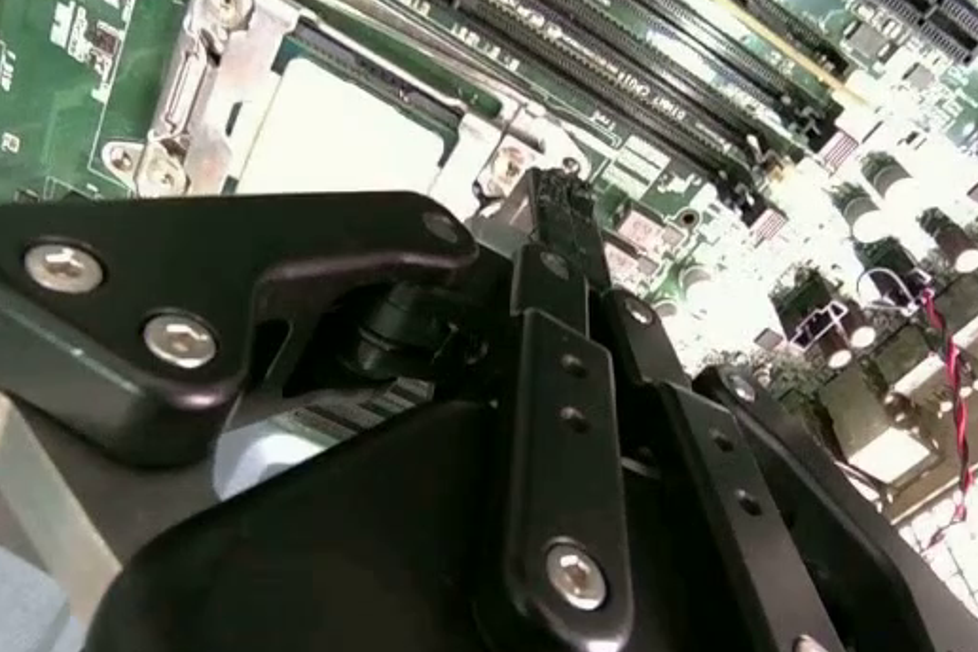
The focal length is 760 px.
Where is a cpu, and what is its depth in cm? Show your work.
Position in the image: (345, 133)
Edges: (265, 122), (428, 183)
Size in the image = sqrt((428 - 265)^2 + (183 - 122)^2) = 174 px
Actual size ≈ 3.9 cm
Distance = focal length * actual size / size in the image = 760 * 3.9 / 174 = 17.0 cm
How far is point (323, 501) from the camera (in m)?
0.071
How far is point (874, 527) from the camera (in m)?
0.108
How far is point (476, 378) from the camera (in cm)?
10.9
